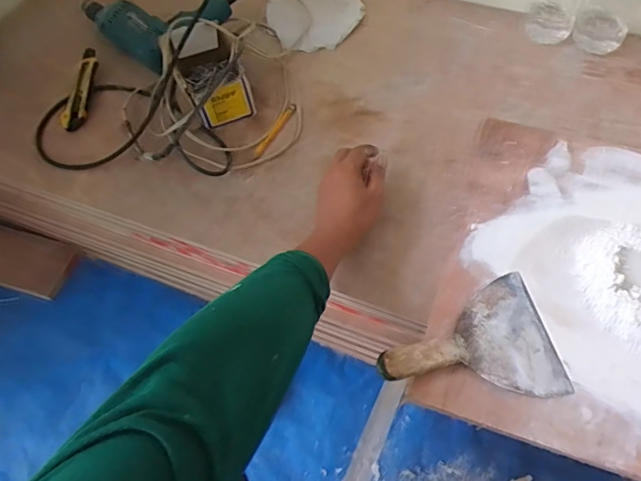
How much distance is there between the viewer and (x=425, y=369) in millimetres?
506

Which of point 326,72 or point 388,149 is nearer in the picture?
point 388,149

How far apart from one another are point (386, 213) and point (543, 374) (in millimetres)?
264

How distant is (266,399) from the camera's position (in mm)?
370

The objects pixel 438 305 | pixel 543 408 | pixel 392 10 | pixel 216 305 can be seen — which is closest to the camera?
pixel 216 305

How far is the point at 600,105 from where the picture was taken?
0.701 m

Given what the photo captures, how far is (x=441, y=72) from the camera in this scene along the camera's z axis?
2.460ft

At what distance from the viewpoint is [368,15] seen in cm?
81.3

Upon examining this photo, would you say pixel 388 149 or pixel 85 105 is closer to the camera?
pixel 388 149

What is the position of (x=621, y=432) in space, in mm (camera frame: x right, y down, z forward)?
(303, 193, 472)

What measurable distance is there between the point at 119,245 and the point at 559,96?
743mm

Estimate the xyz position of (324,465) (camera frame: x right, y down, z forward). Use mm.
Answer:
(6, 326, 700)

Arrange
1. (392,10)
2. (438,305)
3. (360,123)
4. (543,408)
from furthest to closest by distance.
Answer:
1. (392,10)
2. (360,123)
3. (438,305)
4. (543,408)

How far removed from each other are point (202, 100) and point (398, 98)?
0.955 ft

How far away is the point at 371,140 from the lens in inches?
26.74

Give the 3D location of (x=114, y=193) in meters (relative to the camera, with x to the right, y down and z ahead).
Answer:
(-0.293, -0.068, 0.693)

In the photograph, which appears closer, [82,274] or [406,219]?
[406,219]

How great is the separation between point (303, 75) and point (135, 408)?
23.20 inches

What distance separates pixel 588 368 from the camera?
501 millimetres

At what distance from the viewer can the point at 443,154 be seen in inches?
26.05

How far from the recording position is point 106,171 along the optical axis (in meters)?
0.685

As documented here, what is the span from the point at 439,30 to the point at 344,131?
0.271 metres

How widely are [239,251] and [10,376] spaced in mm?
530
